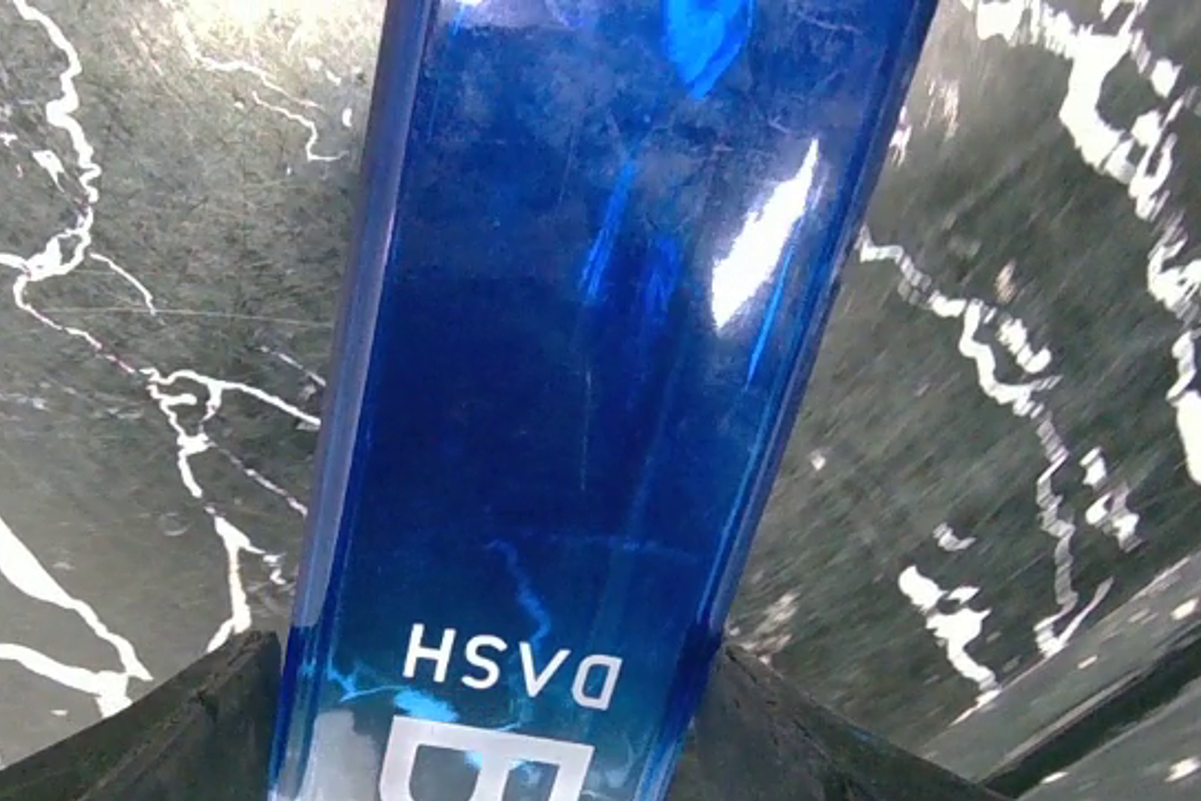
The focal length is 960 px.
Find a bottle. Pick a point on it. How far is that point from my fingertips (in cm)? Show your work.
Where the fingertips would meet: pixel (484, 654), depth ≈ 14.9 cm
Bottle: pixel (624, 155), depth ≈ 10.5 cm
Forward = object depth - fingertip depth = 10.5 - 14.9 = -4.4 cm
Right of the fingertips ≈ 1.6 cm
Down from the fingertips ≈ -6.0 cm
Straight-line distance = √(forward² + right² + down²) = √((-4.4)² + 1.6² + (-6.0)²) = 7.6 cm
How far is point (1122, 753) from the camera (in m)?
0.240
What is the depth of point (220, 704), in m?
0.115
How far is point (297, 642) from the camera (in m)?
0.127
